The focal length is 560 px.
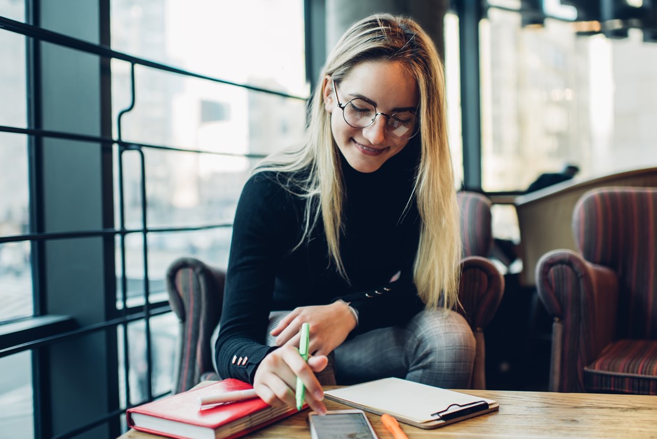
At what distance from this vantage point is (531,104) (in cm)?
422

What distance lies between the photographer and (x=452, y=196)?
139cm

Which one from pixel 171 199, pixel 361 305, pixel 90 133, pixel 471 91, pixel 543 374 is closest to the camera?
pixel 361 305

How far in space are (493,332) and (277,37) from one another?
75.0 inches

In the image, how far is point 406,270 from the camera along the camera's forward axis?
1.47m

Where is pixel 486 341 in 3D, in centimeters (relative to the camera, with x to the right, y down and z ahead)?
(79, 61, 285)

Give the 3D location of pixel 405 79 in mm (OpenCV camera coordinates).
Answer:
(159, -290, 1168)

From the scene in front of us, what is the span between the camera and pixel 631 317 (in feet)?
6.27

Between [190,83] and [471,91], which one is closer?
[190,83]

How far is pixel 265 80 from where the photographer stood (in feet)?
9.56

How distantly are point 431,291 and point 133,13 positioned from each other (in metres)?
1.56

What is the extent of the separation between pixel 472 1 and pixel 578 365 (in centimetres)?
311

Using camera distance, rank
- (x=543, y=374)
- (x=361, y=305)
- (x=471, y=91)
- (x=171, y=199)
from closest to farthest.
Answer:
1. (x=361, y=305)
2. (x=171, y=199)
3. (x=543, y=374)
4. (x=471, y=91)

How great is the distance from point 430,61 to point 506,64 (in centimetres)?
322

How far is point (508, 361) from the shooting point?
3015 mm

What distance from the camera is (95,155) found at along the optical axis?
70.5 inches

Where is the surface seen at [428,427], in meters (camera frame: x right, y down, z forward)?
(0.15, 0.30, 0.82)

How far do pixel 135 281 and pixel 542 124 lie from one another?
10.7 feet

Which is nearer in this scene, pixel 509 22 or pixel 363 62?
pixel 363 62

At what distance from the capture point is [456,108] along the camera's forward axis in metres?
4.02

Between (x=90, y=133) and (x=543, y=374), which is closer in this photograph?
(x=90, y=133)

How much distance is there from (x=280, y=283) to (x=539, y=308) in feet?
6.76

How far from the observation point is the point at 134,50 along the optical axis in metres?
2.13
